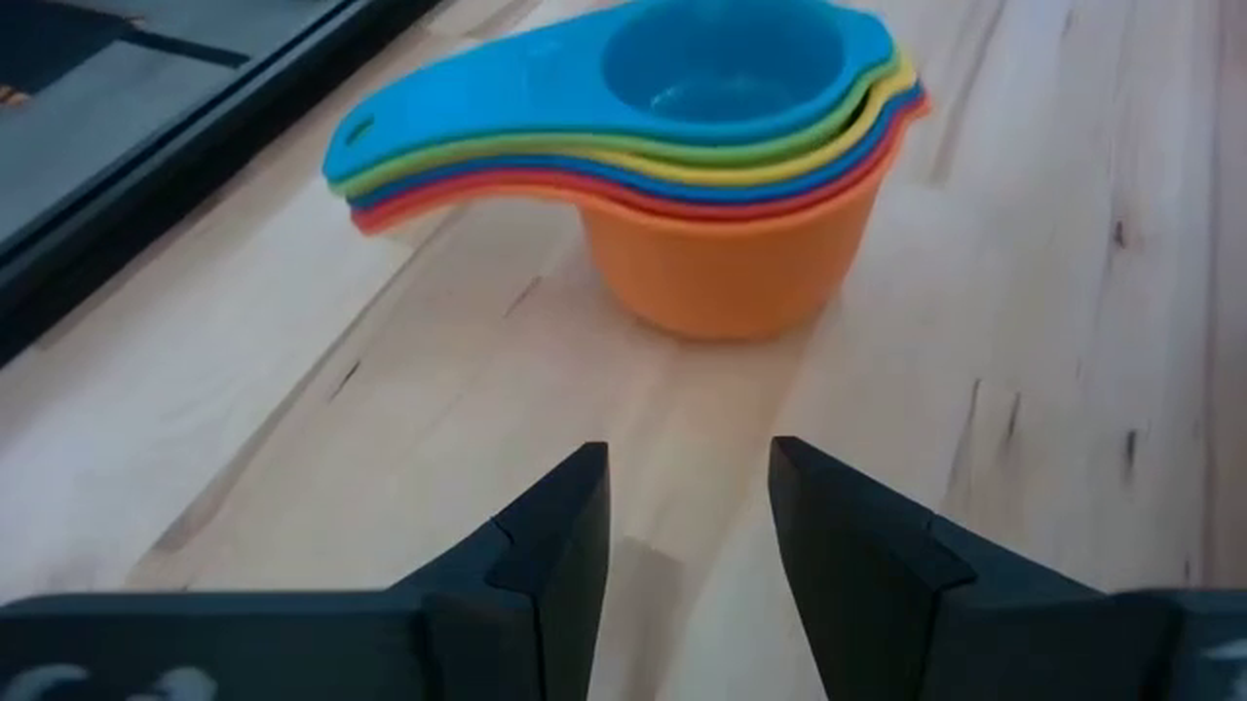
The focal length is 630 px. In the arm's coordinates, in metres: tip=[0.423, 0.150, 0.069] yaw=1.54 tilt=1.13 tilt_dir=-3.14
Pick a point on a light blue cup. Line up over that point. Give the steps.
Light blue cup: at (721, 71)
Spot straight below the gripper: (692, 589)
Gap right in the picture ≈ 0.016 m
Gap up in the picture ≈ 0.105 m
Picture right, in the arm's axes = (cos(yaw), sin(yaw)) = (cos(1.54), sin(1.54)) = (0.031, 1.000)
Picture up, in the arm's axes = (-sin(yaw), cos(yaw)) = (-1.000, 0.031)
Move = gap right × picture right + gap up × picture up = 0.016 × (0.031, 1.000) + 0.105 × (-1.000, 0.031) = (-0.105, 0.019) m
New position = tip + move = (0.423, 0.150) + (-0.105, 0.019) = (0.318, 0.169) m
Length of the move = √((-0.105)² + 0.019²) = 0.107 m
Already lined up (within 0.02 m)? 0.107 ≥ 0.02, so no
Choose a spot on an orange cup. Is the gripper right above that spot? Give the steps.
Orange cup: at (741, 254)
Spot straight below the gripper: (692, 589)
Gap right in the picture ≈ 0.015 m
Gap up in the picture ≈ 0.052 m
Picture right, in the arm's axes = (cos(yaw), sin(yaw)) = (cos(1.54), sin(1.54)) = (0.031, 1.000)
Picture up, in the arm's axes = (-sin(yaw), cos(yaw)) = (-1.000, 0.031)
Move = gap right × picture right + gap up × picture up = 0.015 × (0.031, 1.000) + 0.052 × (-1.000, 0.031) = (-0.052, 0.017) m
New position = tip + move = (0.423, 0.150) + (-0.052, 0.017) = (0.371, 0.167) m
Length of the move = √((-0.052)² + 0.017²) = 0.055 m
Lined up (within 0.02 m)? 0.055 ≥ 0.02, so no
